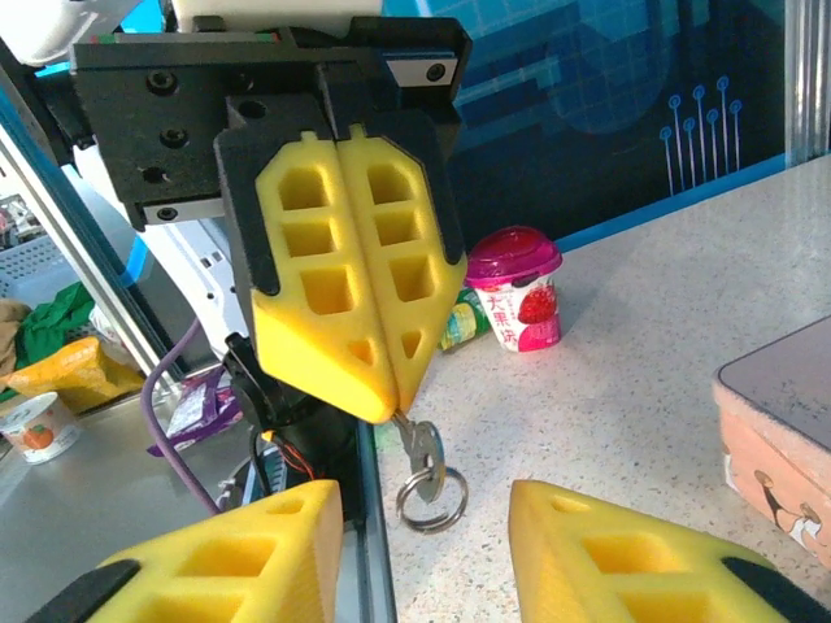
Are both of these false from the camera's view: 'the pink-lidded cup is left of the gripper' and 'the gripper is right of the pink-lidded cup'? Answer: yes
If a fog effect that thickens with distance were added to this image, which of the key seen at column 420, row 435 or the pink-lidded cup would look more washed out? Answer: the pink-lidded cup
